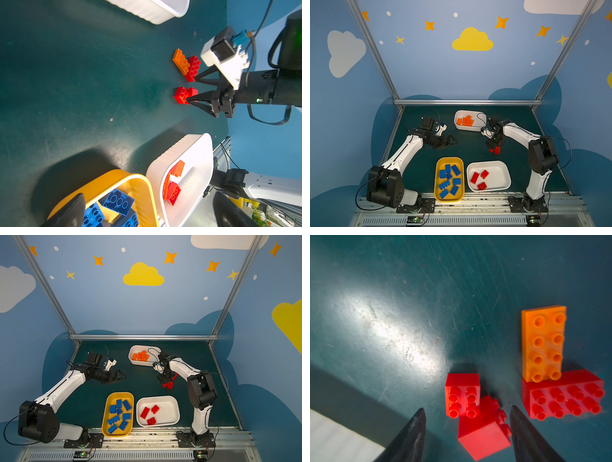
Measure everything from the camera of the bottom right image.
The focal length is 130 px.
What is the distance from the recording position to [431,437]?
17.1 cm

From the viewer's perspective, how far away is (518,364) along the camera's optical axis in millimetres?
132

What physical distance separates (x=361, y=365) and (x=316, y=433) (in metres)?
0.07

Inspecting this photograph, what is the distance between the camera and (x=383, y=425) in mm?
165

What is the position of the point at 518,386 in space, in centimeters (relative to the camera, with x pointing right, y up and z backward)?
(6.1, -3.7, -14.2)

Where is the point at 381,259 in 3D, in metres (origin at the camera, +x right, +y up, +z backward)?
(-0.063, 0.066, -0.102)

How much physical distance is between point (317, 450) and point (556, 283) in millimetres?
243

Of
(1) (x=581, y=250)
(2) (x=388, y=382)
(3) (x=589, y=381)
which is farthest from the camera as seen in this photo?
(2) (x=388, y=382)

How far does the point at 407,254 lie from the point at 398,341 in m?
0.07

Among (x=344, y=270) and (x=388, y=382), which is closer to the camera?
(x=344, y=270)

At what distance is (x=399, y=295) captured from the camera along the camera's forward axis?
4.40 inches

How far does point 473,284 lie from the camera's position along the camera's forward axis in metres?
0.11

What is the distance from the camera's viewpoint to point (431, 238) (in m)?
0.10

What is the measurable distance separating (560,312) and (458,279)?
8.4 centimetres

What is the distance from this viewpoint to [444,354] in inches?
5.13

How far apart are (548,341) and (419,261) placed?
122 mm

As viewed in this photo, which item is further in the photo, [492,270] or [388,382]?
[388,382]

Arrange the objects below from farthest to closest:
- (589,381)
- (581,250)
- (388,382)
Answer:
(388,382), (589,381), (581,250)

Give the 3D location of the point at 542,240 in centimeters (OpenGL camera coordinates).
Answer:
(6.2, 7.7, -9.4)

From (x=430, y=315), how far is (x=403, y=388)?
0.265ft

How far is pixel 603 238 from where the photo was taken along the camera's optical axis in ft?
0.30

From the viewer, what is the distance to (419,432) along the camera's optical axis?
0.09m
